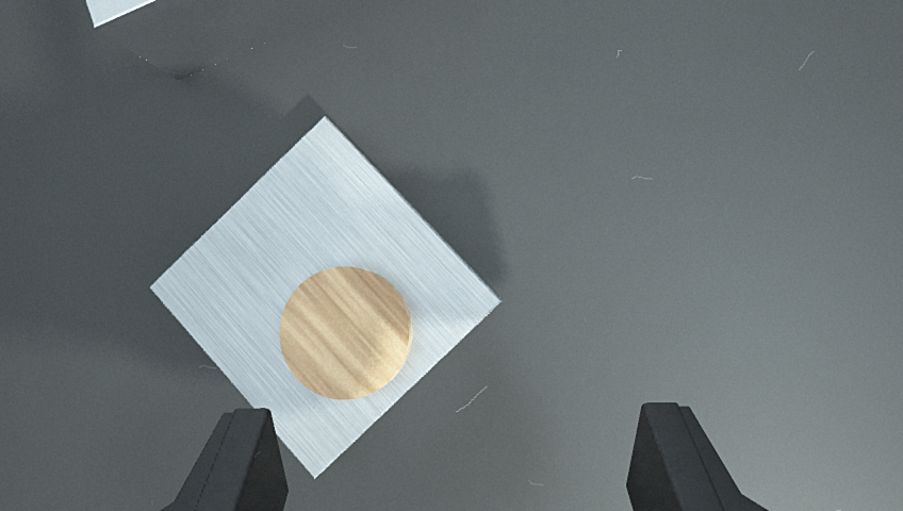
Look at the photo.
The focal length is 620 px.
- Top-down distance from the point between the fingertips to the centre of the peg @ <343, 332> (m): 0.044 metres
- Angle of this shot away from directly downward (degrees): 7°
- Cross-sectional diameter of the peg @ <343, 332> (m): 0.040 metres
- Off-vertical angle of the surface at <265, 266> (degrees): 90°
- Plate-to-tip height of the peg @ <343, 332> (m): 0.007 metres
